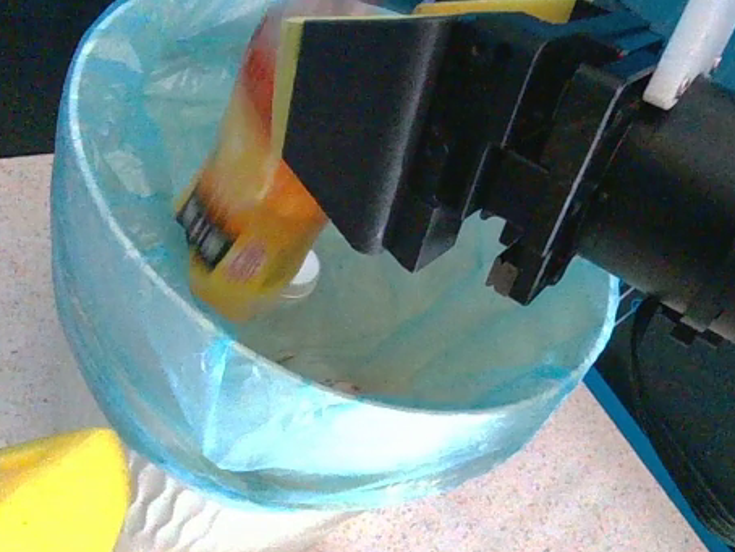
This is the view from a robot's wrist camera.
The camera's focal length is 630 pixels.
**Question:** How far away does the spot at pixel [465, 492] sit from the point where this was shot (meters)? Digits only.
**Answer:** 0.552

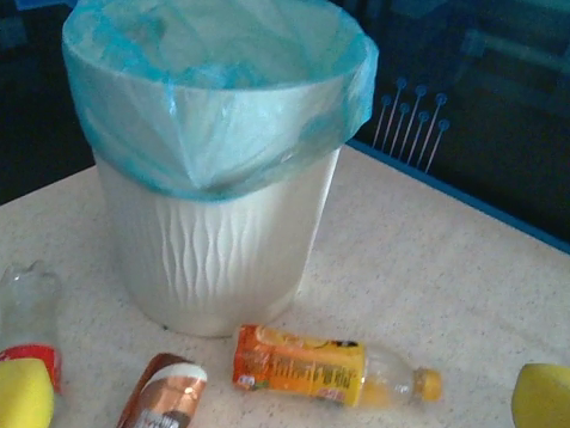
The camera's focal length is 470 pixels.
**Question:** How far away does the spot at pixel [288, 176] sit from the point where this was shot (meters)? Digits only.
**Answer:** 0.362

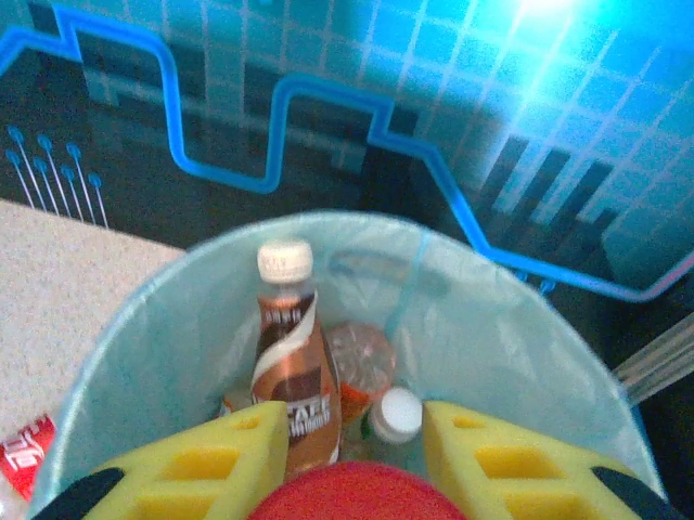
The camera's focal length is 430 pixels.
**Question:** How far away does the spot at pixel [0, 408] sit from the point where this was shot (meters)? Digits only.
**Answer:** 0.426

